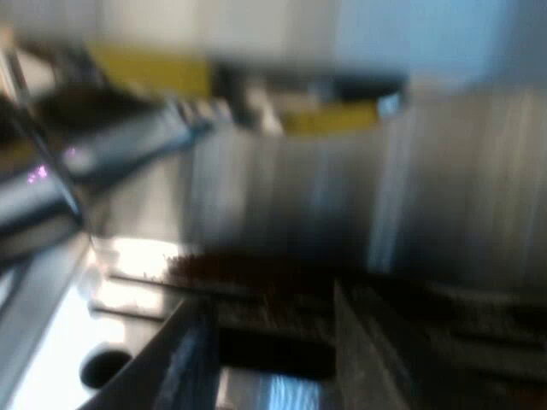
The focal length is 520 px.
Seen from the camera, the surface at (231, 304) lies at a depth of 8.2in.
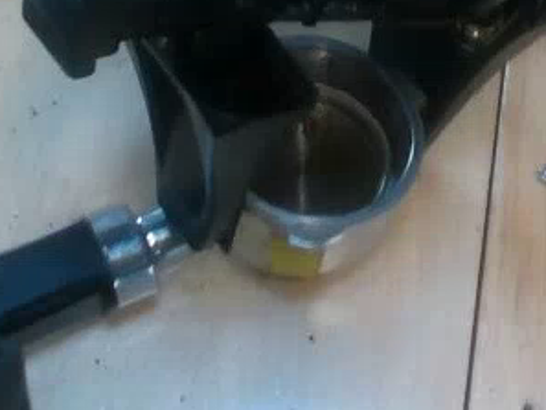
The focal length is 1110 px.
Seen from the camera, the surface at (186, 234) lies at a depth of 11.1in.
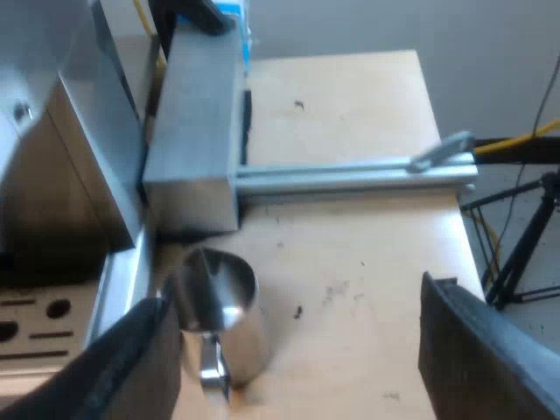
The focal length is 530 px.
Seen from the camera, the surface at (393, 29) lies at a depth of 50.8in.
